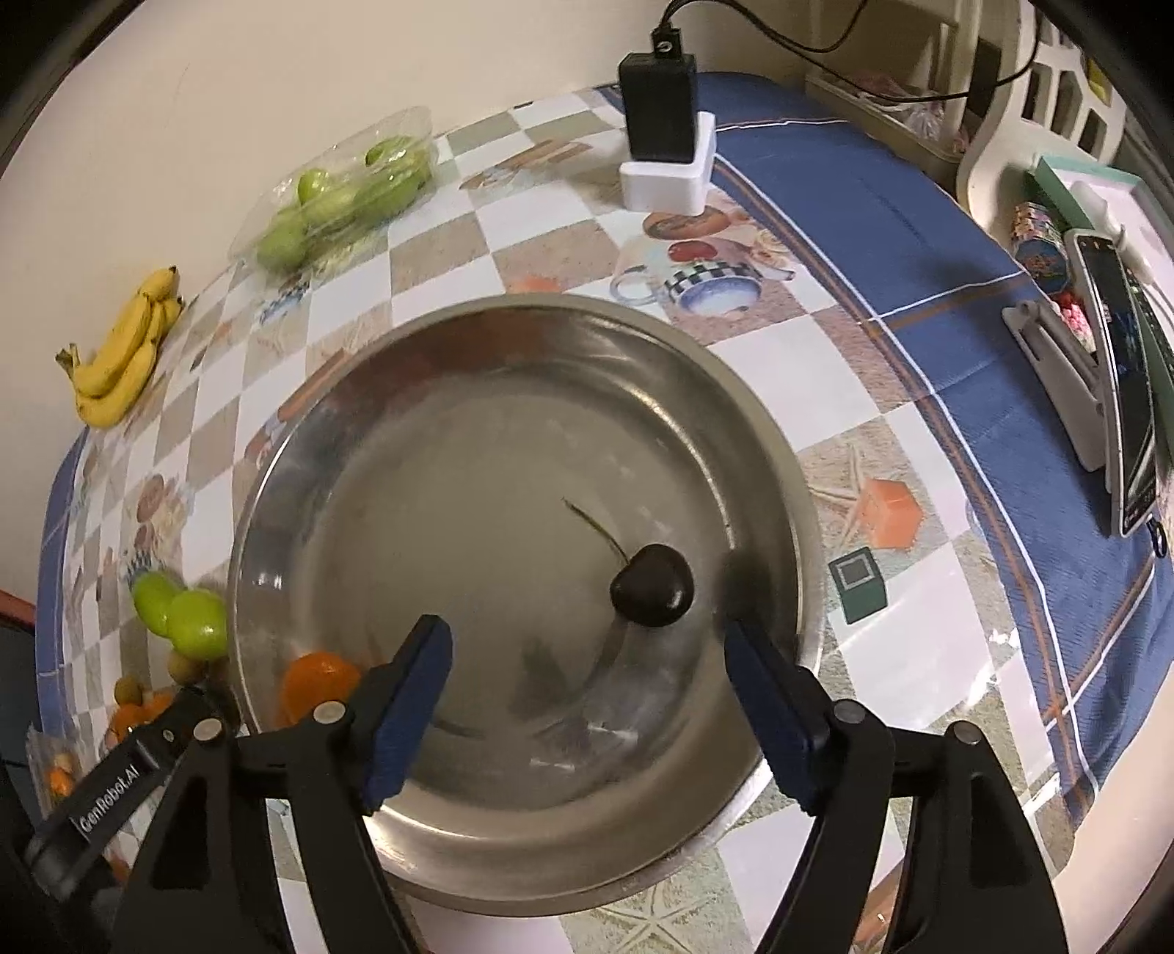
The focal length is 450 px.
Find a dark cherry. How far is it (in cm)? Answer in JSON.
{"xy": [651, 596], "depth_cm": 13.8}
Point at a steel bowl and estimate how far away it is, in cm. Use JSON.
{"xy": [381, 468], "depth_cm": 19.4}
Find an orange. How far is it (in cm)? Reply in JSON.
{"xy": [318, 679], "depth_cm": 13.9}
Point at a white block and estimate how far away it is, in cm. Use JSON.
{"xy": [664, 187], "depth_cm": 20.8}
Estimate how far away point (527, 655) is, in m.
0.16
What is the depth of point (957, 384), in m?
0.16
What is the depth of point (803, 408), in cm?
16.9
